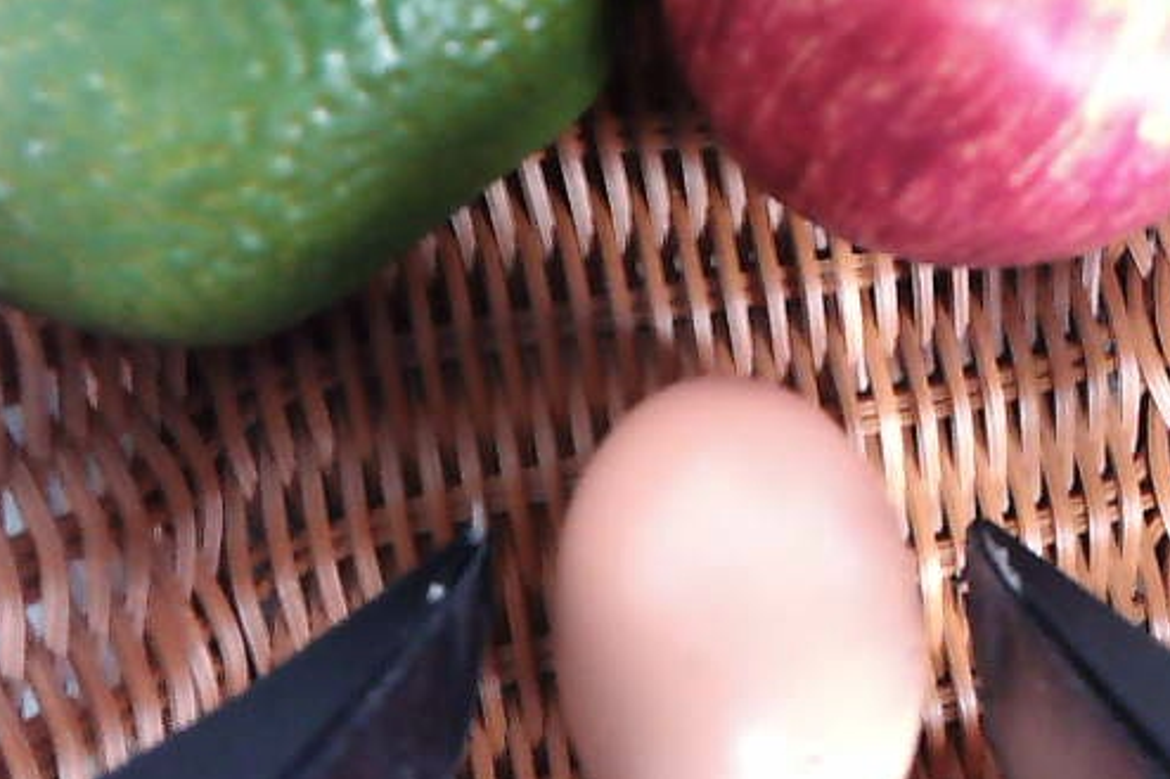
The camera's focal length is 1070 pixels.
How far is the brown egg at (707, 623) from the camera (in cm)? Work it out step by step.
True span ≈ 4.2 cm
Edges: (555, 623), (920, 623)
Span in the image = 920 − 555 = 365 px
Depth = focal length × true span / span in the image = 1070 × 4.2 / 365 = 12.3 cm
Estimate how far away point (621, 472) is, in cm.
11.7
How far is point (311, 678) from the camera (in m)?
0.090
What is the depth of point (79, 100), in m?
0.088
